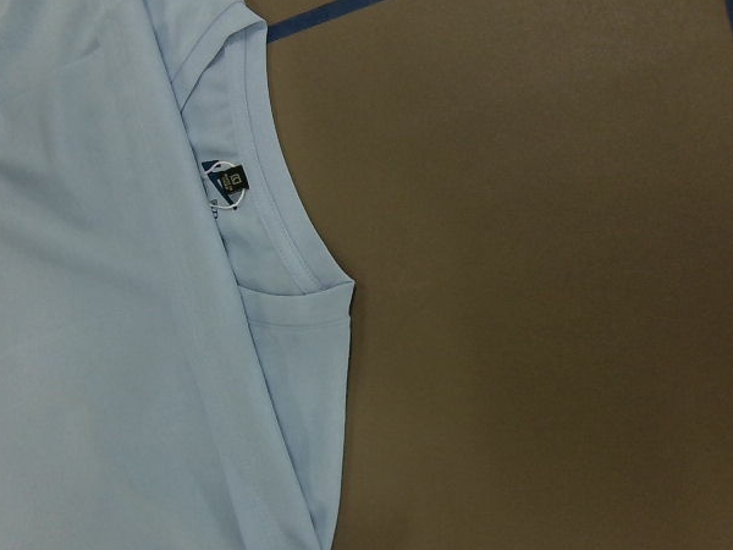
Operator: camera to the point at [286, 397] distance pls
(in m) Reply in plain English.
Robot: Its depth is about 0.306m.
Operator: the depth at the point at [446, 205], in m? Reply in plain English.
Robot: Roughly 0.285m.
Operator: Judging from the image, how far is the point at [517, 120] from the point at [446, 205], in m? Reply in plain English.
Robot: Around 0.053m, point to point.
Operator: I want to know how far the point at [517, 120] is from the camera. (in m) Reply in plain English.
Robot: Estimated at 0.277m.
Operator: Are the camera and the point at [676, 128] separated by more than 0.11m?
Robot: Yes
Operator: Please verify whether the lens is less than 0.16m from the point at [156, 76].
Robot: No
